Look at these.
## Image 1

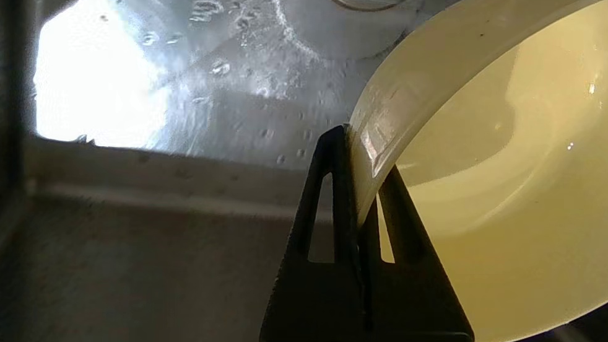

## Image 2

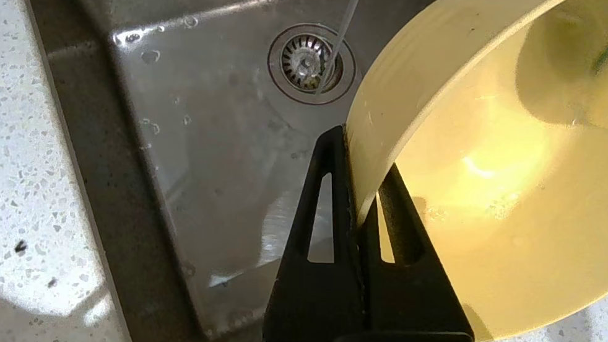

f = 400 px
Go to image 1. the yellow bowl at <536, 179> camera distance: 0.173 m
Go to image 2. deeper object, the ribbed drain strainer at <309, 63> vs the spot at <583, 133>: the ribbed drain strainer at <309, 63>
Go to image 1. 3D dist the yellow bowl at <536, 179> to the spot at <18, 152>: 0.363 m
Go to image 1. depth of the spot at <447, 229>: 0.180 m
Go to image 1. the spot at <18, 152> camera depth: 0.324 m
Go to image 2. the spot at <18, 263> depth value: 0.235 m
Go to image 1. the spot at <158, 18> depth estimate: 0.318 m
